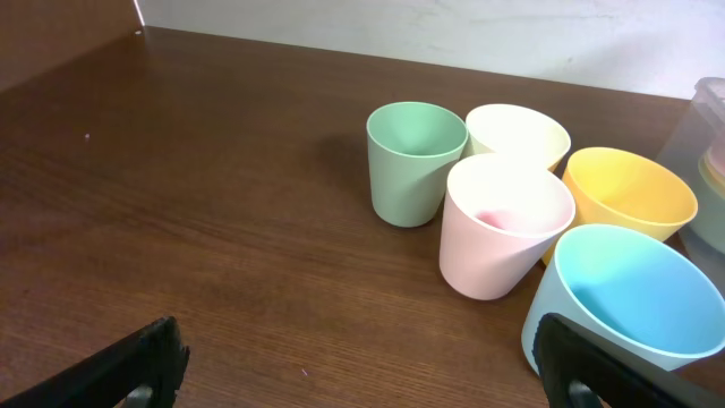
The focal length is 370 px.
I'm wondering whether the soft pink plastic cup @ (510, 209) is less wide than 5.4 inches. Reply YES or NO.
YES
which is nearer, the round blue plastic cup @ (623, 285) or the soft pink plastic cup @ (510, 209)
round blue plastic cup
